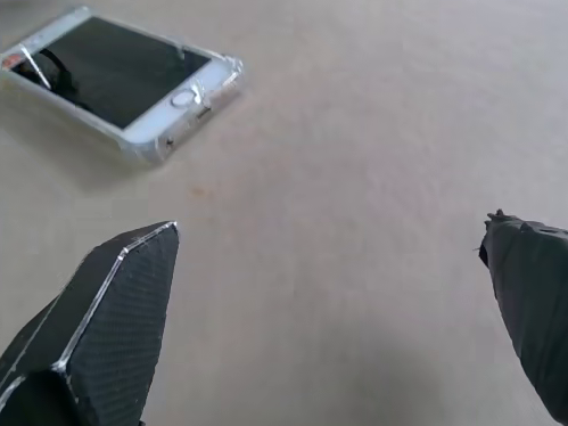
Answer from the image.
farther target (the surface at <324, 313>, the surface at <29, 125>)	surface at <29, 125>
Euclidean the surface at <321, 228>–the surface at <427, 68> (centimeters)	8.7
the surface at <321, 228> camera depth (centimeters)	13.8
